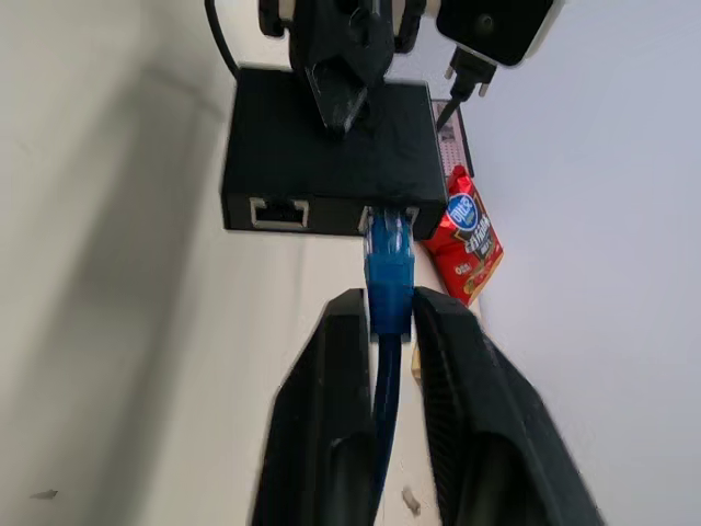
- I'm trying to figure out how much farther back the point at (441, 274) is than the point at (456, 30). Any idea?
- Roughly 458 mm.
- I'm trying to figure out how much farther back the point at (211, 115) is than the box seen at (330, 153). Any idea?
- Roughly 157 mm.
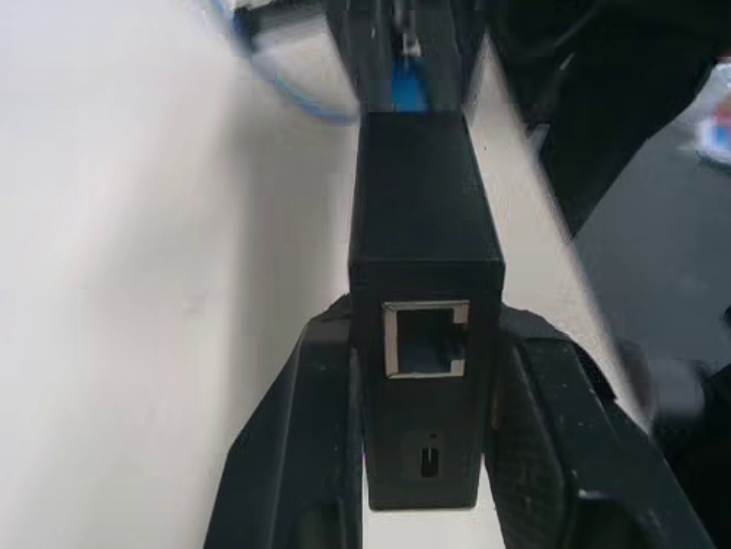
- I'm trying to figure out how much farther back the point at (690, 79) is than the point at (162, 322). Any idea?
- Roughly 623 mm.
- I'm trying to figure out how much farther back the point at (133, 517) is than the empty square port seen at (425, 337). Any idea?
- Roughly 74 mm.
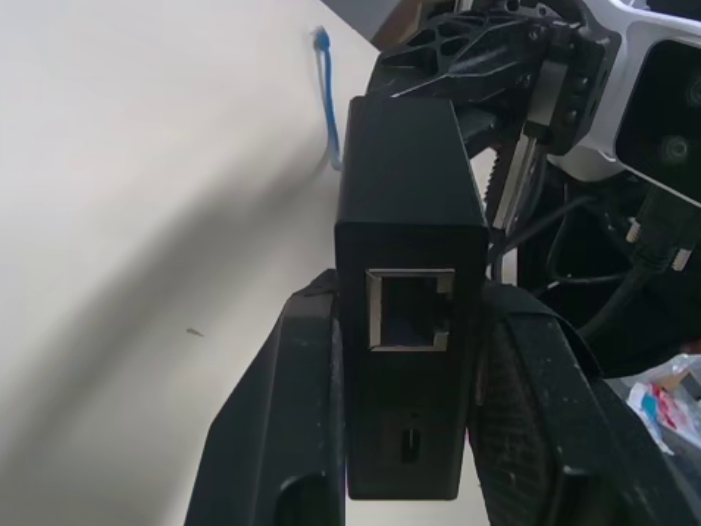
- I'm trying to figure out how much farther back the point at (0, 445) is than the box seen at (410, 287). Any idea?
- Roughly 70 mm.
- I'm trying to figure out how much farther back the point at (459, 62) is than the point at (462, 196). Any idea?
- Roughly 63 mm.
